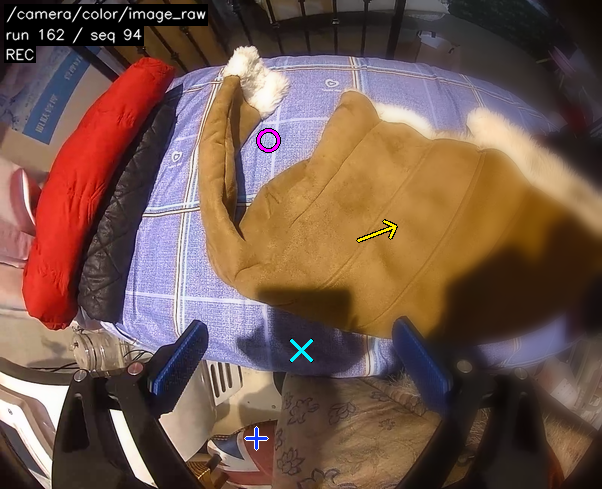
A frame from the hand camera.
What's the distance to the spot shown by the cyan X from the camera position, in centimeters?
31.5
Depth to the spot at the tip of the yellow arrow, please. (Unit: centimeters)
21.1
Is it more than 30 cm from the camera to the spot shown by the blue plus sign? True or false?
True.
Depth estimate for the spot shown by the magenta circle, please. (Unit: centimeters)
36.3
